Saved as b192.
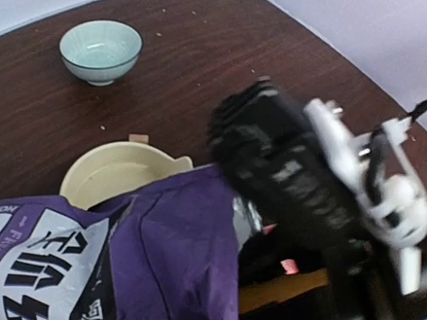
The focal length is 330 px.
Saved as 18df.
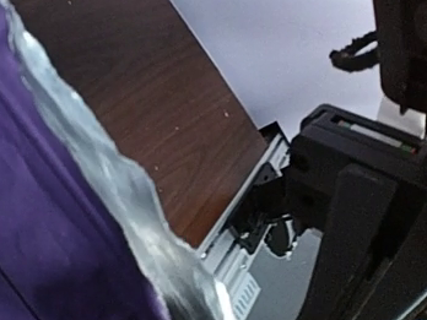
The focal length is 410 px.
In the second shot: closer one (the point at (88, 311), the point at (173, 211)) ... The point at (88, 311)
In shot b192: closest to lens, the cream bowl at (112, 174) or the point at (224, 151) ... The point at (224, 151)
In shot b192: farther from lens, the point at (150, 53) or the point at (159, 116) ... The point at (150, 53)
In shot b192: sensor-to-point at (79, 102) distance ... 409 millimetres
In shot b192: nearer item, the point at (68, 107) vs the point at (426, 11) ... The point at (68, 107)
